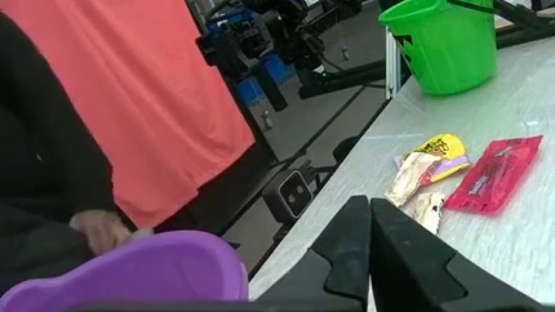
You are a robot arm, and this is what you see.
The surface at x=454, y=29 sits 0.50 m from the camera.
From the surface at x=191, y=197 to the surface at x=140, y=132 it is 0.43 m.
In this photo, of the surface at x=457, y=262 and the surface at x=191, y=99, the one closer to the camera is the surface at x=457, y=262.
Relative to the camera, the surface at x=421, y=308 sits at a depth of 0.06 m.
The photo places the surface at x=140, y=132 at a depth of 2.12 m.
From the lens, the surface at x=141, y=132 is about 2.12 m away.
